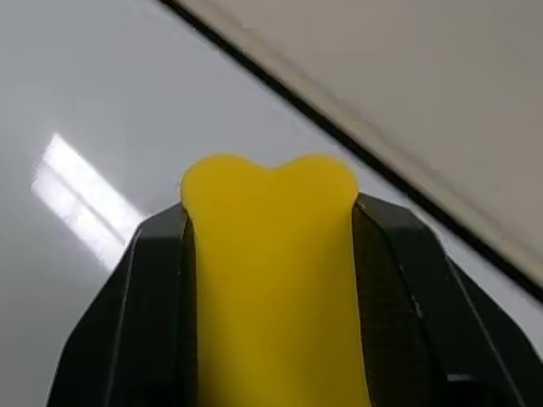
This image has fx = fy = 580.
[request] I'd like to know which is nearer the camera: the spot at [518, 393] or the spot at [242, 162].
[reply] The spot at [518, 393].
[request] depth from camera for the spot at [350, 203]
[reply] 10.1 centimetres.
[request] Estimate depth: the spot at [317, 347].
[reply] 9.1 centimetres.
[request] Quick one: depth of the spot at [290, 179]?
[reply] 10.2 centimetres.
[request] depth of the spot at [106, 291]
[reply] 7.2 centimetres.
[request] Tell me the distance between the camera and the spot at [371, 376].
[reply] 8.6 centimetres.
